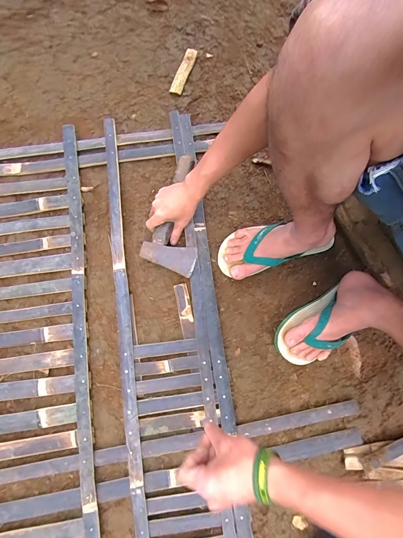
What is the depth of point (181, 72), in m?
0.737
